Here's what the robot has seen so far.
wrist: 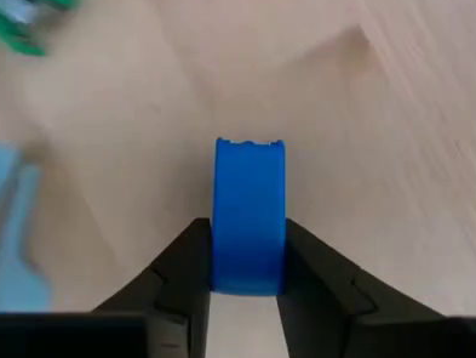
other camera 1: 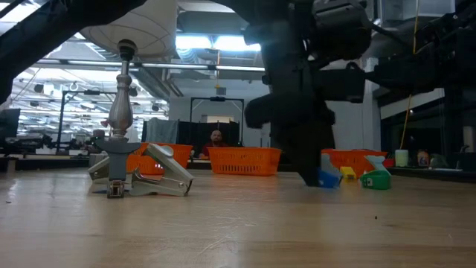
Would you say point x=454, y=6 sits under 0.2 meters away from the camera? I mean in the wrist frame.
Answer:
Yes.
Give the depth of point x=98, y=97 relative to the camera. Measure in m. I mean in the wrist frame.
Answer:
0.112
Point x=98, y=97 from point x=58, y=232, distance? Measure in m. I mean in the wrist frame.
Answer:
0.044
